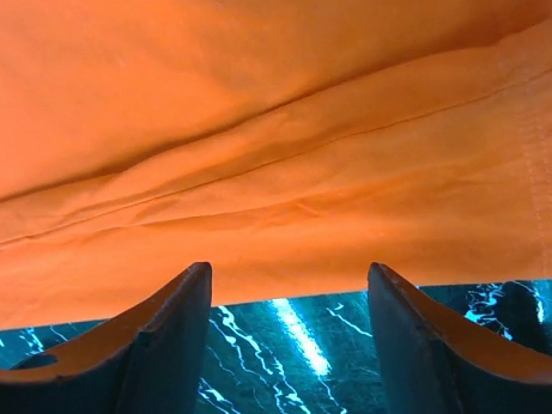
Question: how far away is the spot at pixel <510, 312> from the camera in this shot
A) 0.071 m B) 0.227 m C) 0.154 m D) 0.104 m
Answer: B

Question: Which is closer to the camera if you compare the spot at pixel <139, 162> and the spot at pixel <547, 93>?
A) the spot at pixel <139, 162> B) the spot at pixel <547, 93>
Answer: B

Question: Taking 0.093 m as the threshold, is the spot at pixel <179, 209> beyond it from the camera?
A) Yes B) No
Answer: A

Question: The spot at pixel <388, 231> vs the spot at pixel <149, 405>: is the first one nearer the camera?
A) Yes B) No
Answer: B

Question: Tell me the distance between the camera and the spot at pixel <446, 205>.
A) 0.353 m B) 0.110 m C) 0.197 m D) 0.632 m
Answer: C

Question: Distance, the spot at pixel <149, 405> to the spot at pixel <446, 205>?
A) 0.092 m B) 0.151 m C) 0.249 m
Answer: B

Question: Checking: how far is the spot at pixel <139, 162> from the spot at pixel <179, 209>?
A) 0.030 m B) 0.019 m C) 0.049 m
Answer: A

